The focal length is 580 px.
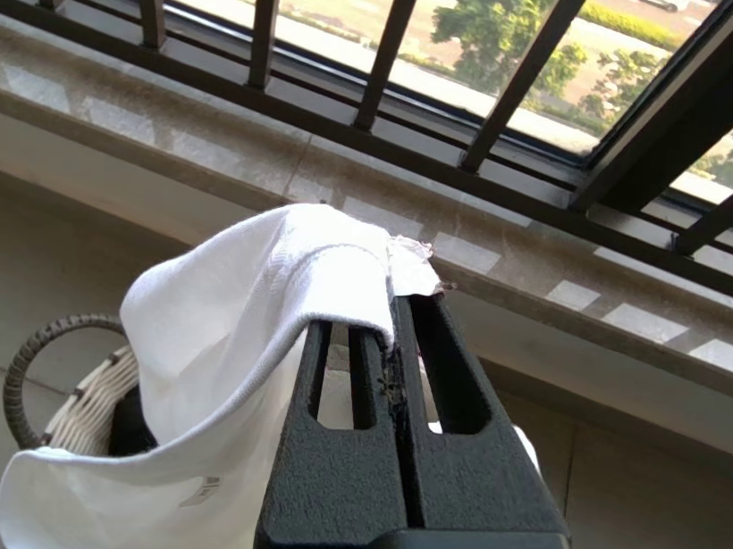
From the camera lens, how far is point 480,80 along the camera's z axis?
23.93 inches

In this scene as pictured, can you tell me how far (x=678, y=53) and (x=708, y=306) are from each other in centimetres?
30.8

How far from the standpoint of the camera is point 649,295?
27.08 inches

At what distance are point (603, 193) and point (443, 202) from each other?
169 mm

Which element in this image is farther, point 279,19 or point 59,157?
point 59,157

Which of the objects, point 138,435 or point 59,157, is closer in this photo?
point 138,435

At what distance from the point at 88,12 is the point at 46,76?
89mm

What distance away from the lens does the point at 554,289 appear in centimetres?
66.4

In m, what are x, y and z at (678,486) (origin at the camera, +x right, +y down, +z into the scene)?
(0.457, 0.311, 0.885)

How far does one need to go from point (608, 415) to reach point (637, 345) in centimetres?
23.1

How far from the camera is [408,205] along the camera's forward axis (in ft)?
2.21

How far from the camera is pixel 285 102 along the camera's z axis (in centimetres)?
62.8

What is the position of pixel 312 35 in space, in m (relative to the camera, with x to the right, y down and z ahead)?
(-0.058, -0.254, 0.614)

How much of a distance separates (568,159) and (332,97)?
0.28 metres

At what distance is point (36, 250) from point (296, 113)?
1.535 feet

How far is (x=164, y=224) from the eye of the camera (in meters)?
0.79

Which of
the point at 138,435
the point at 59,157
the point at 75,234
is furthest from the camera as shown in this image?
the point at 75,234

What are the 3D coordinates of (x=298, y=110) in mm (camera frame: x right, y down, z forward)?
(-75, -179, 633)

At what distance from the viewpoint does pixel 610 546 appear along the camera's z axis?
0.82 m

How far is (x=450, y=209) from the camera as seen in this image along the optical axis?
2.238ft

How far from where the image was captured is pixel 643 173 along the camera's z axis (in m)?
0.62

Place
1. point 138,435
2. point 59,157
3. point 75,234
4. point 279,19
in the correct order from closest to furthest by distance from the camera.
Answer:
1. point 138,435
2. point 279,19
3. point 59,157
4. point 75,234

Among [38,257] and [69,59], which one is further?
[38,257]
